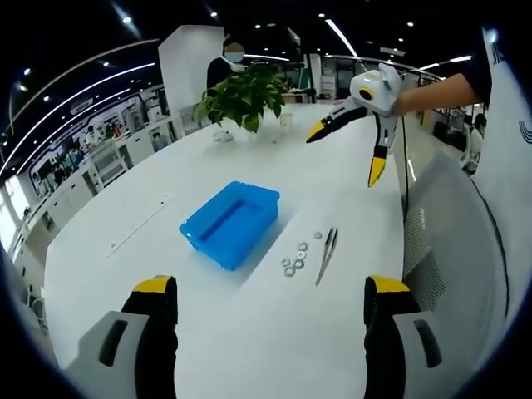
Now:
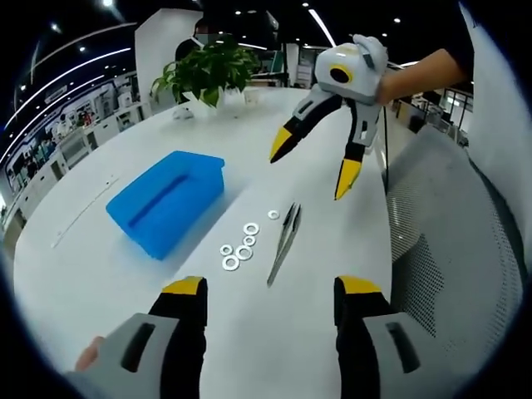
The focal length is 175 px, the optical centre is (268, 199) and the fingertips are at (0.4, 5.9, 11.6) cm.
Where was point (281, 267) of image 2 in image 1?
[324, 273]
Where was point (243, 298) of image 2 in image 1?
[298, 296]
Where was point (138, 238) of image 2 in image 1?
[211, 253]
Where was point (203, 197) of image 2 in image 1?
[263, 222]
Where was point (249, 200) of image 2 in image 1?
[299, 223]
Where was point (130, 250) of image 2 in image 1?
[202, 262]
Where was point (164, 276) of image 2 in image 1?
[235, 283]
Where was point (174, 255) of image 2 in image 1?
[243, 266]
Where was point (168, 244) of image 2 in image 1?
[238, 258]
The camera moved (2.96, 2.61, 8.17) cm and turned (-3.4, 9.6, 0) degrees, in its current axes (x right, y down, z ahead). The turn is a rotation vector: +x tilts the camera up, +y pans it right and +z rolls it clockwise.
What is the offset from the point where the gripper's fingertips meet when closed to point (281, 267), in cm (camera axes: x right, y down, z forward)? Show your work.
Same point in image 1: (324, 273)
Lens distortion: too large to triangulate
Depth ≈ 17.9 cm
Right of the camera ≈ 1.4 cm
Down from the camera ≈ 7.3 cm
Offset = (right, down, depth) − fingertips = (1.4, 7.3, 17.9) − (0.4, 5.9, 11.6) = (1.0, 1.4, 6.3) cm
If I closed now, would that point be between the fingertips? no
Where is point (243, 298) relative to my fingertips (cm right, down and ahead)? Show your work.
Same point in image 1: (298, 296)
Lens distortion: too large to triangulate
Depth ≈ 15.1 cm
Right of the camera ≈ -2.4 cm
Down from the camera ≈ 9.8 cm
Offset = (right, down, depth) − fingertips = (-2.4, 9.8, 15.1) − (0.4, 5.9, 11.6) = (-2.8, 3.9, 3.5) cm
If I closed now, would that point be between the fingertips? no
